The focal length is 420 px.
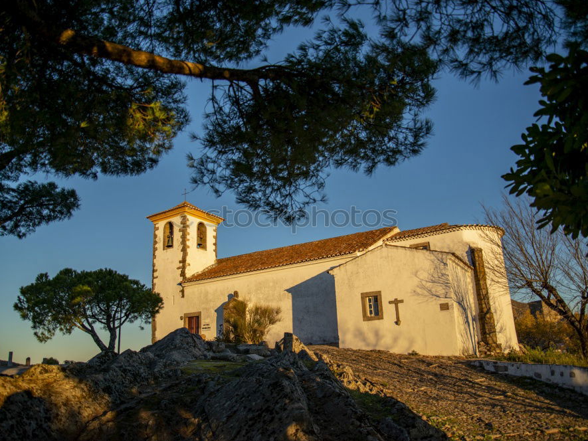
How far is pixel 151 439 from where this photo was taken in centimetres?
334

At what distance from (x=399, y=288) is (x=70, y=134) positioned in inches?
553

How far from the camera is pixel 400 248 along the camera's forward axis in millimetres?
17642

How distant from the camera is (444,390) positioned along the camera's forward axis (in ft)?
29.1

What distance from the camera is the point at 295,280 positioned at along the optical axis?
22.0m

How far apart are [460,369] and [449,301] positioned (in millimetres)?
4563

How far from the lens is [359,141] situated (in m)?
6.67

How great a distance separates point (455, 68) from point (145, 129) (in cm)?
458

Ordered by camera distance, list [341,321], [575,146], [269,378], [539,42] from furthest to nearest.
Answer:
[341,321], [539,42], [269,378], [575,146]

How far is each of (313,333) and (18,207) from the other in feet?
44.8

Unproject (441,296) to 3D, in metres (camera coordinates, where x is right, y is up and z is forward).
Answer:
(5.75, -2.97, 16.41)

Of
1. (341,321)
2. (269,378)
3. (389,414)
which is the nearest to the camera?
(269,378)

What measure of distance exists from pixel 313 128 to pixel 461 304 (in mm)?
13194

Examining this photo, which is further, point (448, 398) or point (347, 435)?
point (448, 398)

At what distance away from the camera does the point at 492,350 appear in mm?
17340

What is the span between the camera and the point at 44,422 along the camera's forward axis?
3336 millimetres

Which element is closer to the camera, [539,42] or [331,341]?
[539,42]

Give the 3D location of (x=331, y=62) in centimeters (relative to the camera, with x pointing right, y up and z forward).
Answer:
(53, 225, 594)

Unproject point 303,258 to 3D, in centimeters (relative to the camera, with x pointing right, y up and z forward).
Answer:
(52, -203, 2213)

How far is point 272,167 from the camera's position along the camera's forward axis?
649 centimetres

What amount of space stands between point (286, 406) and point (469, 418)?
487 cm

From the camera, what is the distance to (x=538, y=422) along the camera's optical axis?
21.6 ft

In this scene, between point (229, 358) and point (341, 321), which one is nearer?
point (229, 358)
